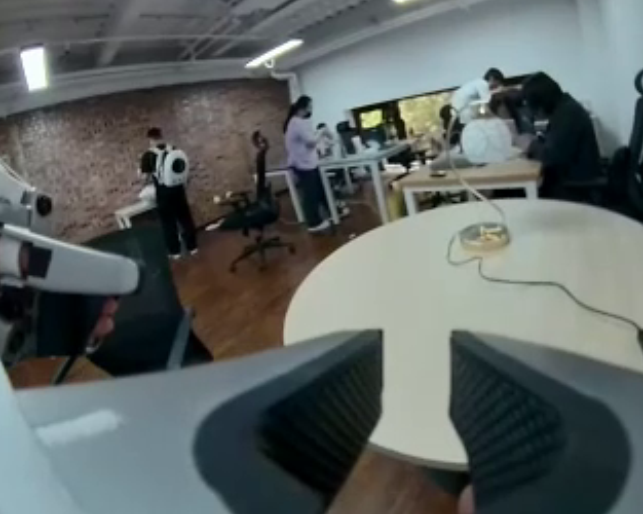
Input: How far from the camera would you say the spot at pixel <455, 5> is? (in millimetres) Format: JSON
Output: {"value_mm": 2664}
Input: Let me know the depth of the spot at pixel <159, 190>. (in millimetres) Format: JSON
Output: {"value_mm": 3807}
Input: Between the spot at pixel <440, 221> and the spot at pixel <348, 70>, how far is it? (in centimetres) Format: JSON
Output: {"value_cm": 463.4}
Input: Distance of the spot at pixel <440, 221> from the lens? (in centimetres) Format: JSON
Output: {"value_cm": 101.5}
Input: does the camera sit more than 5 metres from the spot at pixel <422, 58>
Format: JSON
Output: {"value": false}
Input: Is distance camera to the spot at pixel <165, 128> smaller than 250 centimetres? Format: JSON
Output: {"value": false}
